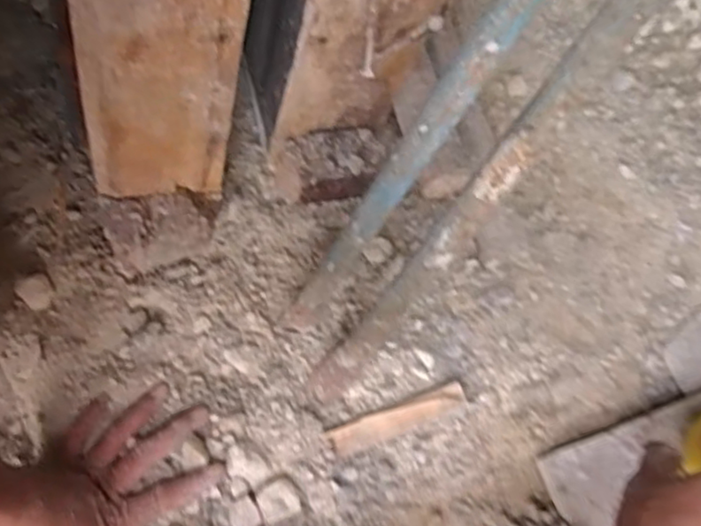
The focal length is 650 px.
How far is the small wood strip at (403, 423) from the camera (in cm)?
51.3
